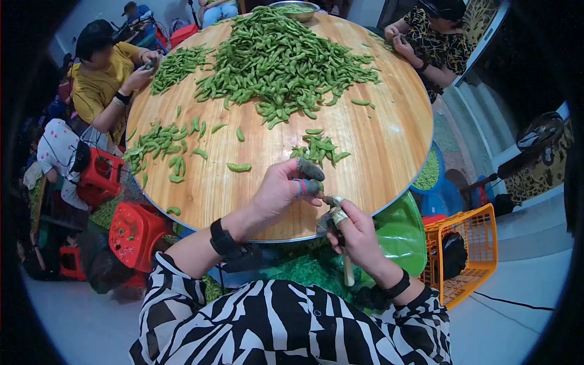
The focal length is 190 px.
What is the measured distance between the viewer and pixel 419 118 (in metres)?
0.453

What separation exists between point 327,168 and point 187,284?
0.358m

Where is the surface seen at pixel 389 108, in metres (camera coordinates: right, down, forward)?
(0.282, -0.243, 0.459)

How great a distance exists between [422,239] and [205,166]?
59.3cm

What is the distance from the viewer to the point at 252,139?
0.421 metres

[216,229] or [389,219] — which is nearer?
[216,229]

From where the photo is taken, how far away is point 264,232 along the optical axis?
14.31 inches

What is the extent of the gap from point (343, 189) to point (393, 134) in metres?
0.223

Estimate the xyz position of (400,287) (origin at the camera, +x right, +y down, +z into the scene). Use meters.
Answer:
(0.184, 0.167, 0.251)

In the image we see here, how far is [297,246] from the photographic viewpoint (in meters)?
0.514

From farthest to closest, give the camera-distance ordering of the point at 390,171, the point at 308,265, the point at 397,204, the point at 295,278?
1. the point at 397,204
2. the point at 390,171
3. the point at 308,265
4. the point at 295,278

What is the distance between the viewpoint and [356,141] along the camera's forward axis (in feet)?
1.396

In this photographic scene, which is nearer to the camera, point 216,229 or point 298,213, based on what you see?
point 216,229

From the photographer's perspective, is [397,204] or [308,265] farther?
[397,204]

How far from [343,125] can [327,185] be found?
16.2 centimetres

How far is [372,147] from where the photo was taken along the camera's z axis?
0.424 metres

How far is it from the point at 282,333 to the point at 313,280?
15.4 cm

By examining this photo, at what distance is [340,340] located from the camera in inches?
6.60

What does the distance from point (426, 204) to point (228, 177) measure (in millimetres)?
1270

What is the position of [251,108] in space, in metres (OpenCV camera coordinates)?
(-0.108, -0.211, 0.442)

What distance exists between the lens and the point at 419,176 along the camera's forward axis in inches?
31.44

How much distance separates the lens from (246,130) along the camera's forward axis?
1.397 feet

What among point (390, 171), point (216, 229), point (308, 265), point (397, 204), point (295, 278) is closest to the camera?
point (216, 229)
